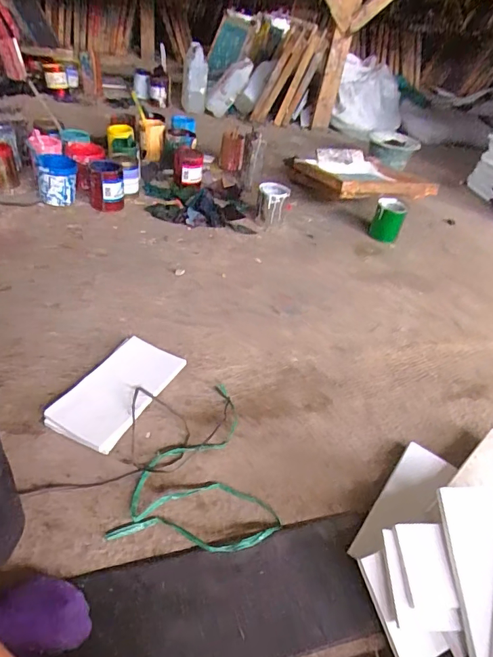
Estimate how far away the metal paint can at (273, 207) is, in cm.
150.3
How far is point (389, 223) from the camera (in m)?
1.481
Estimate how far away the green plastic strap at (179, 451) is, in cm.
77.4
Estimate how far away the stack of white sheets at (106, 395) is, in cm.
86.0
